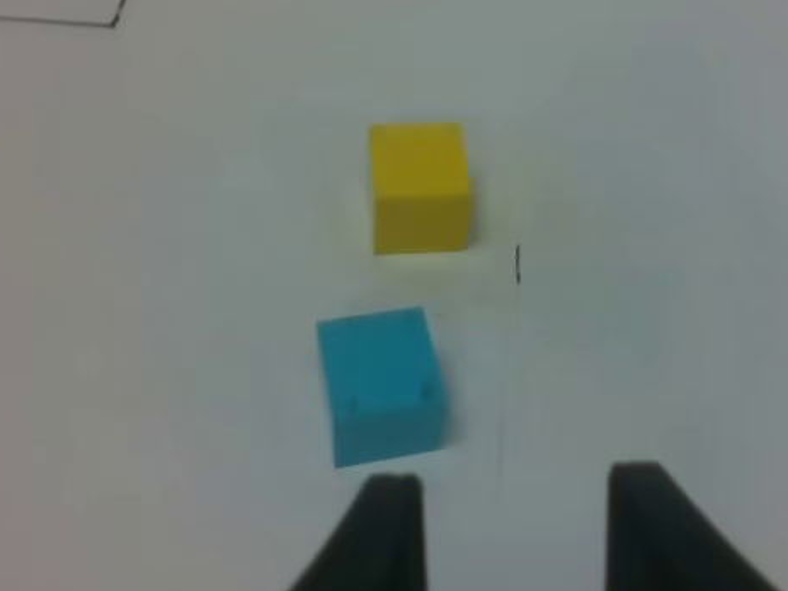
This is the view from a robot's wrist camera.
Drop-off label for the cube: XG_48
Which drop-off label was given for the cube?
The drop-off label for the cube is XG_48.
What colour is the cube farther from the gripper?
Yellow
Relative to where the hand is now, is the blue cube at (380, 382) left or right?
Hmm, left.
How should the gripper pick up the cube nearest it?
Grip two opposite sides
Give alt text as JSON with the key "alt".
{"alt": "Two coloured cubes on a pale surface, with dark gripper fingers at the bottom edge"}
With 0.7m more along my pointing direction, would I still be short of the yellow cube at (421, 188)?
no
